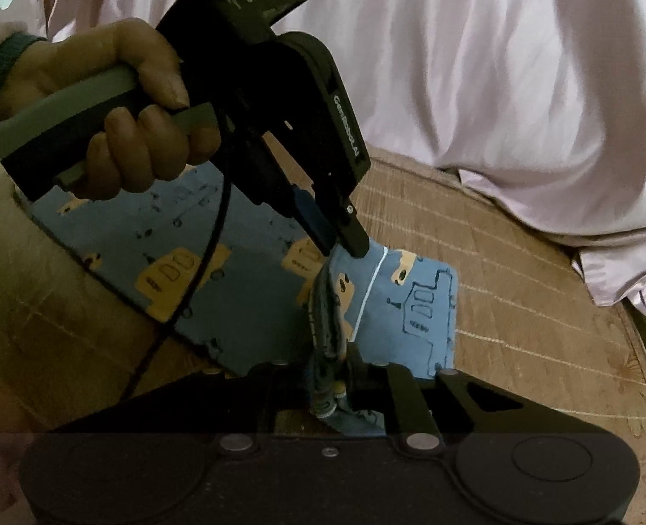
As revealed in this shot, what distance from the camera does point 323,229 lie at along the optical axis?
20.9cm

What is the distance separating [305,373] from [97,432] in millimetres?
62

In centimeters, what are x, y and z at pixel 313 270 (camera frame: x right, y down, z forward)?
(-0.7, 0.6, 24.0)

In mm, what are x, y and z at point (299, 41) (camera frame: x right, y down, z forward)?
(-11, -94, 112)

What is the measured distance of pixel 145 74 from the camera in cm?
10.7

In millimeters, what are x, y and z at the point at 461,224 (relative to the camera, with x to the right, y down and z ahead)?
(172, -48, 371)

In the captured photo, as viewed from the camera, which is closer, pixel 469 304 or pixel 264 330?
pixel 264 330

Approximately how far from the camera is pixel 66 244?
19.1 cm

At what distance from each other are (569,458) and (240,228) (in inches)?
9.98

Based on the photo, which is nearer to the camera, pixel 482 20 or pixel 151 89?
pixel 151 89

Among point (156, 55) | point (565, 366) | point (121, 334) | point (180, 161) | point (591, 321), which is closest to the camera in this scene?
point (156, 55)

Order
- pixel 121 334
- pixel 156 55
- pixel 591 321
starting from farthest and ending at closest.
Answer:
pixel 591 321 → pixel 121 334 → pixel 156 55

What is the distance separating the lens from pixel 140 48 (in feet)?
0.334

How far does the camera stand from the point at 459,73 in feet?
1.272

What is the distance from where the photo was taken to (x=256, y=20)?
11.0 cm

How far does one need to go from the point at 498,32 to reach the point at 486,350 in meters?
0.444

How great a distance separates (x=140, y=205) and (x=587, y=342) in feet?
1.581

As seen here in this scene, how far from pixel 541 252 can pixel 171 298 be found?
464 mm

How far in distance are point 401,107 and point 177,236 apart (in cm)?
39.6

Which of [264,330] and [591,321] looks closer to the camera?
[264,330]

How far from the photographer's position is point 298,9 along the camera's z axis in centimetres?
37.3

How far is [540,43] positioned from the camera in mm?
301

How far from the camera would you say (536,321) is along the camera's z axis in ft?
0.872
